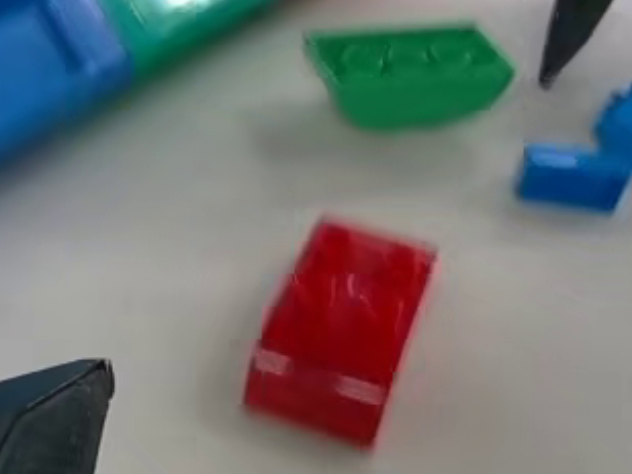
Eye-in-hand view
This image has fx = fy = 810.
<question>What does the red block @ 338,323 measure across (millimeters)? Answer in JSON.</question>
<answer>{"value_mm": 31}</answer>
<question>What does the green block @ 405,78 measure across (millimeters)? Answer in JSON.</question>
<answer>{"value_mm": 32}</answer>
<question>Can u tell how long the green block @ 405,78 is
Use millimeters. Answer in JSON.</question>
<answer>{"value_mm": 59}</answer>
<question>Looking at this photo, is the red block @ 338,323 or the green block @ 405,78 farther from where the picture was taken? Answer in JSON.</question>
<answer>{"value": "green block"}</answer>
